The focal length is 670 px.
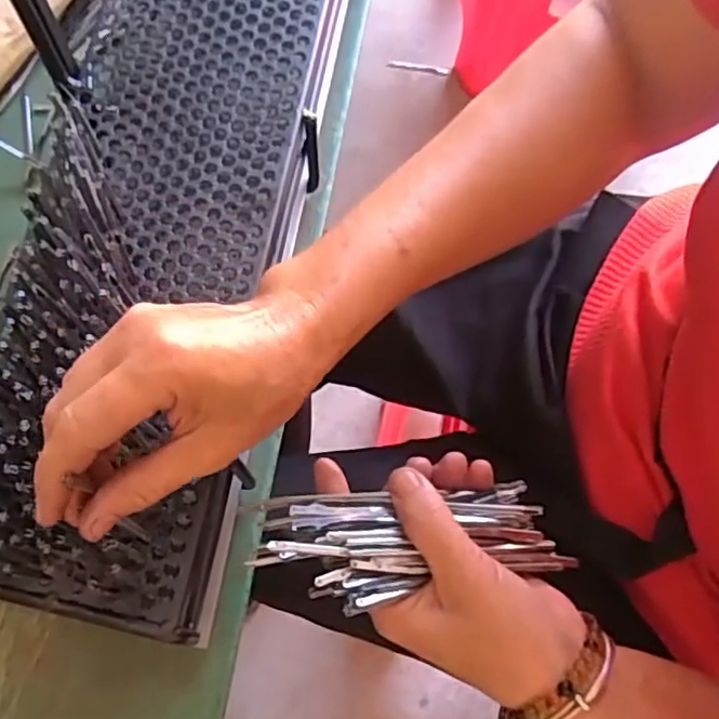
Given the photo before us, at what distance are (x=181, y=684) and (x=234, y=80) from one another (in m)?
0.361

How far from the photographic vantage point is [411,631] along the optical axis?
29.4 centimetres

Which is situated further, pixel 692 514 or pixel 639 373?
pixel 639 373

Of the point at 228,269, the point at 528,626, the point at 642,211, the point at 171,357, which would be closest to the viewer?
the point at 171,357

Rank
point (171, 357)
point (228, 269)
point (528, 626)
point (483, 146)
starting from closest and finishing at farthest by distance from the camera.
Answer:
point (171, 357), point (528, 626), point (483, 146), point (228, 269)

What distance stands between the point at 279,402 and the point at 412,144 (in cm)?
106.5

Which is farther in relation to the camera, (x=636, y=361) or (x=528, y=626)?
(x=636, y=361)

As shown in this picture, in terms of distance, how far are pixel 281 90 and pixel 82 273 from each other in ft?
0.549

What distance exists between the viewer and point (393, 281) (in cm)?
29.9

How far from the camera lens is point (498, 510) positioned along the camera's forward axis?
319 millimetres

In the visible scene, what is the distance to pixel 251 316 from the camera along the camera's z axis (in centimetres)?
26.9

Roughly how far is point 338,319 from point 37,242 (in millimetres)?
171

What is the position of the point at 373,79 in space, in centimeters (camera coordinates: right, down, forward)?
(1.8, -50.5, 127.6)

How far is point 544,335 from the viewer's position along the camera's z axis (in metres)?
0.467

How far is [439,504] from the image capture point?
0.307 metres

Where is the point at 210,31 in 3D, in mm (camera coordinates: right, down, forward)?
(-94, -201, 424)

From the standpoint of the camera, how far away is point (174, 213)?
381 millimetres

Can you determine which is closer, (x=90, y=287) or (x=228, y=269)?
(x=90, y=287)

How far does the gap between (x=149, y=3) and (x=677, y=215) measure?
0.361 metres

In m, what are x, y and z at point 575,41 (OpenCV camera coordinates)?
(0.095, -0.142, 0.329)

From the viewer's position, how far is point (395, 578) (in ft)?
0.987

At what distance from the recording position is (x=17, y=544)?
28.6 centimetres

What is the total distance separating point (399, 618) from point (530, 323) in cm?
24.1
